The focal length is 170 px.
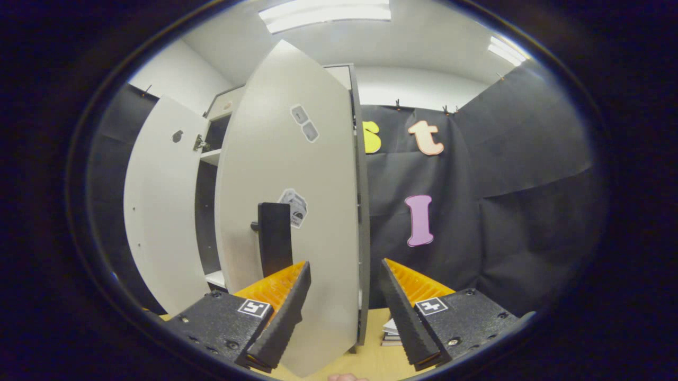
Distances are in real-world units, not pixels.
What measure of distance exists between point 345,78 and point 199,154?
52.0cm

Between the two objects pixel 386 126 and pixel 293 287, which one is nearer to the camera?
pixel 293 287

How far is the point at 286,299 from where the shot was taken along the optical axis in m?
0.085

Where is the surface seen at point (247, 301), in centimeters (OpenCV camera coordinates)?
(-5.3, 6.9, 6.7)

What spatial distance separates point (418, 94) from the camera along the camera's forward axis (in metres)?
0.996

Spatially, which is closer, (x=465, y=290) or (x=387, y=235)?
(x=465, y=290)

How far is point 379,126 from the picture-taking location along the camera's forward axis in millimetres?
946

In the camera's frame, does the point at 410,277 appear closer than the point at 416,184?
Yes

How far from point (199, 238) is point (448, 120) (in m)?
1.498

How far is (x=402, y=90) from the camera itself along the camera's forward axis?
102.1cm

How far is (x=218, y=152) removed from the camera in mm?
381

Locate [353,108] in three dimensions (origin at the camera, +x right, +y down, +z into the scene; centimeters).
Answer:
(3.1, -23.2, 35.1)

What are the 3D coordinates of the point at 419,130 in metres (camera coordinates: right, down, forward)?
(0.493, -0.448, 0.897)

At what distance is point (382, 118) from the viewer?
0.958 m

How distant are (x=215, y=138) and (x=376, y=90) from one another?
1157mm

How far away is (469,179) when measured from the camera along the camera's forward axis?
2.527 feet

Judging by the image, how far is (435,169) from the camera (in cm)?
82.0

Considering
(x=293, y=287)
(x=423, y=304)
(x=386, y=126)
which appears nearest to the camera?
(x=423, y=304)

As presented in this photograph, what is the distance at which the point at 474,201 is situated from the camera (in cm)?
74.1

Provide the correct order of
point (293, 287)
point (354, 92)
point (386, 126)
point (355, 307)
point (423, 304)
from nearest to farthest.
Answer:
point (423, 304), point (293, 287), point (355, 307), point (354, 92), point (386, 126)

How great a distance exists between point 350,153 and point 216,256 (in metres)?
0.591

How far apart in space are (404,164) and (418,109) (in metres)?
0.553

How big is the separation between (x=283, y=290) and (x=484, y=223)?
104.4 centimetres
